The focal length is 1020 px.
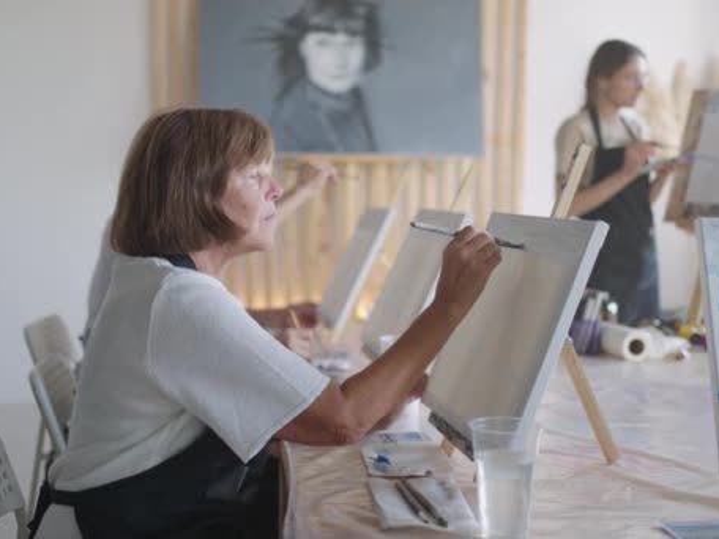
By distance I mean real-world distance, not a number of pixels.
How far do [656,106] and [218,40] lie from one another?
2.22 metres

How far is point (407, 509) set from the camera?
4.30 feet

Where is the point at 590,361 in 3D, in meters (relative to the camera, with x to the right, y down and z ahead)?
(0.56, 0.22, 2.47)

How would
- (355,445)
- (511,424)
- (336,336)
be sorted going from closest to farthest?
(511,424) < (355,445) < (336,336)

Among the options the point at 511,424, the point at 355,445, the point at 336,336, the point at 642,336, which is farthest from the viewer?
the point at 336,336

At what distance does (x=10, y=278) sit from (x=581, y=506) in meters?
3.91

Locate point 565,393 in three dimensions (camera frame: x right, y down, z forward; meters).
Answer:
(0.43, 0.26, 2.13)

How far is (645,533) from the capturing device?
49.5 inches

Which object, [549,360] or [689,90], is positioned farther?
[689,90]

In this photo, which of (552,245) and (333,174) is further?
(333,174)

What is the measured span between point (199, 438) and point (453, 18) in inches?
146

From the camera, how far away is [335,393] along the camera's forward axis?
129cm

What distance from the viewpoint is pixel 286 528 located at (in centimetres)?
127

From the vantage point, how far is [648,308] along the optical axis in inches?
146

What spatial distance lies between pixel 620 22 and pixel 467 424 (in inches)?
163

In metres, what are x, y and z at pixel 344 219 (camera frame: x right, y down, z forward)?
(-0.07, -0.24, 4.92)

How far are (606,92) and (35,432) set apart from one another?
266 cm

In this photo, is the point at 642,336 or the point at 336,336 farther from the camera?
the point at 336,336

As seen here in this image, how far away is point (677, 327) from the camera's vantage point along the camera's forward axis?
289 cm

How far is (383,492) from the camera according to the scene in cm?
138

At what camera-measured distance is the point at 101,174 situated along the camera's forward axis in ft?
15.6

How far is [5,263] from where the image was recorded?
475 centimetres

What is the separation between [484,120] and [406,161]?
1.49 ft
